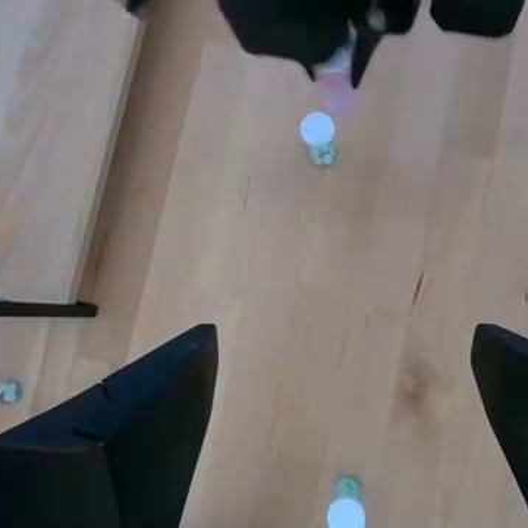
### Which direction, up or down in its own view, must the hand go to point right at the white cap located at (319, 129)?
up

### At what distance from the camera does the white cap located at (319, 129) appear? [mm] Leave out the unit.
369

